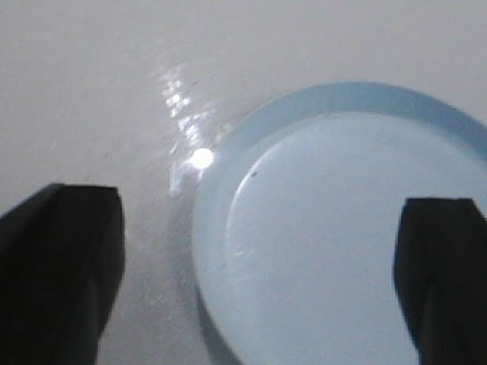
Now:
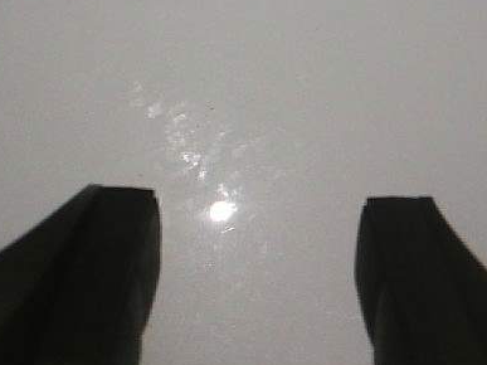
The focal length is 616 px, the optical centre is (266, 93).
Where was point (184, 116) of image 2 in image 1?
[163, 87]
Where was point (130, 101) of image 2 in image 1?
[101, 63]
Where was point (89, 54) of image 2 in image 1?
[59, 4]
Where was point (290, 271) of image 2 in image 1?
[272, 283]
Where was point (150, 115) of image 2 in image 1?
[124, 82]
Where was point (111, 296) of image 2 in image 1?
on the gripper
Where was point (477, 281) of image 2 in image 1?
on the gripper
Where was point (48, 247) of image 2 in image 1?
on the gripper
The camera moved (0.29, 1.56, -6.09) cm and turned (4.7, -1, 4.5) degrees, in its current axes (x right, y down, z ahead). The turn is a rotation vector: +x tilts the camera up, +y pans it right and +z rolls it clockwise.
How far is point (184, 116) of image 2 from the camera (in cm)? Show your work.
In image 1: (163, 87)
Lens distortion: small
With the camera's turn undone = (163, 87) rotated by (-4.7, 1, -4.5) degrees = (176, 145)
Parallax in y = 145 - 116 = 29 px
Pixels from centre = 145 - 93 = 52 px
Depth = (focal length · move down - pixels from centre · move ahead) / parallax = (616 · 1.56 - 52 · (-6.09)) / 29 = (960.96 - (-316.68)) / 29 = 1277.64 / 29 = 44.1 cm
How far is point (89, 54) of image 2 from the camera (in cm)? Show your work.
In image 1: (59, 4)
Lens distortion: small
With the camera's turn undone = (59, 4) rotated by (-4.7, 1, -4.5) degrees = (68, 71)
Parallax in x = 68 - 89 = -21 px
Pixels from centre = 68 - 266 = -198 px
Depth = (focal length · move right - pixels from centre · move ahead) / parallax = (616 · 0.29 - (-198) · (-6.09)) / (-21) = (178.64 - 1205.82) / (-21) = -1027.18 / (-21) = 48.9 cm
